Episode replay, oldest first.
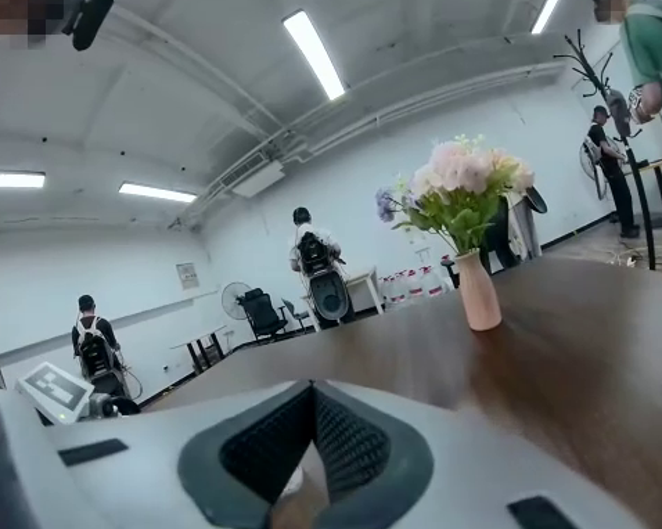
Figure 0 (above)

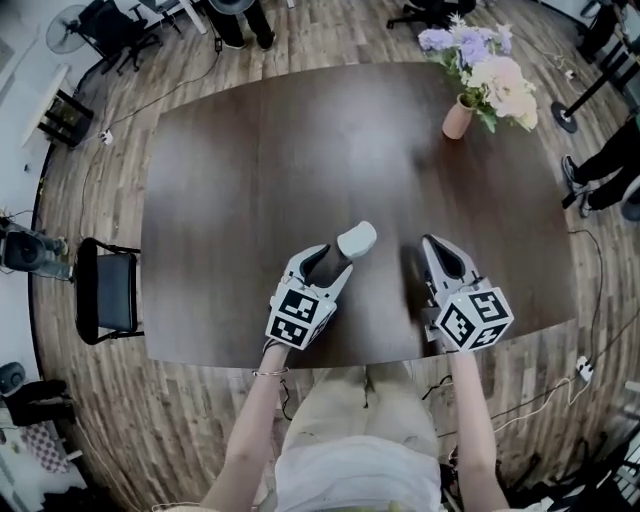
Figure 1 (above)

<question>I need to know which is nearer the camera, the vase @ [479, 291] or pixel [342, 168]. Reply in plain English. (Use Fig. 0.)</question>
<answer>Should be the vase @ [479, 291].</answer>
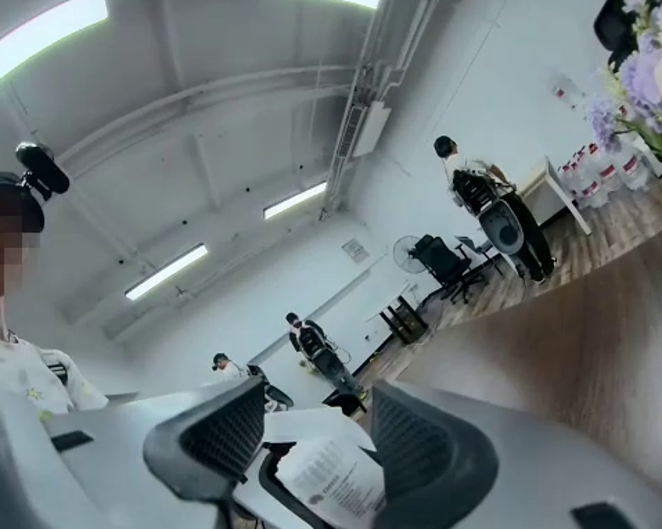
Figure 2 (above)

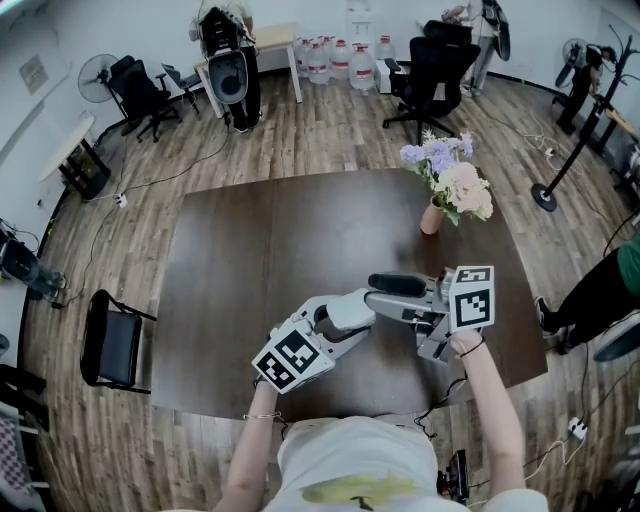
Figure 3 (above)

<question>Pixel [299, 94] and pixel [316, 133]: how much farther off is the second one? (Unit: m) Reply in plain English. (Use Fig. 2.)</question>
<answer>Depth difference is 0.87m.</answer>
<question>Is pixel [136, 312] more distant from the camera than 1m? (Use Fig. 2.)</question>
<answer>yes</answer>
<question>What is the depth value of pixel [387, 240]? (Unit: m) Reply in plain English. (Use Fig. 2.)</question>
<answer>I'd estimate 4.50m.</answer>
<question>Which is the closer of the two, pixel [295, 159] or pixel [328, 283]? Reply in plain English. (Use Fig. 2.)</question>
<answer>Pixel [295, 159] is closer.</answer>
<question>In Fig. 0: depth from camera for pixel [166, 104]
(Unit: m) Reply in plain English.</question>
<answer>Its depth is about 1.68m.</answer>
